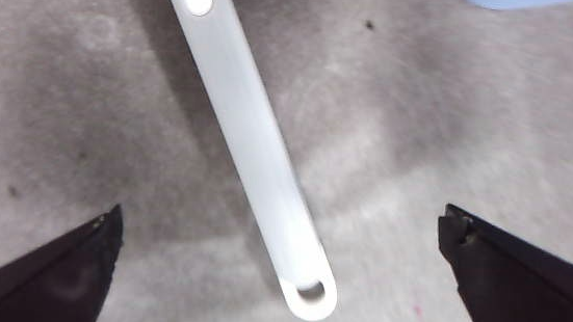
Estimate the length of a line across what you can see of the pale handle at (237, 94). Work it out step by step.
Actual span: about 1.9 cm
Edge pixels: (211, 104), (262, 85)
Apparent span = sqrt((262 - 211)^2 + (104 - 85)^2) = 54 px
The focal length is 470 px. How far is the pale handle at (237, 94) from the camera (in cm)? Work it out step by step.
Depth = focal length * actual span / apparent span = 470 * 1.9 / 54 = 16.5 cm
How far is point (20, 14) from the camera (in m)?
0.175
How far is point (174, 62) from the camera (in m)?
0.177
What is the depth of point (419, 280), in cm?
18.2
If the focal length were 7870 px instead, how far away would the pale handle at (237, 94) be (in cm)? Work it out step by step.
Depth = focal length * actual span / apparent span = 7870 * 1.9 / 54 = 276.9 cm
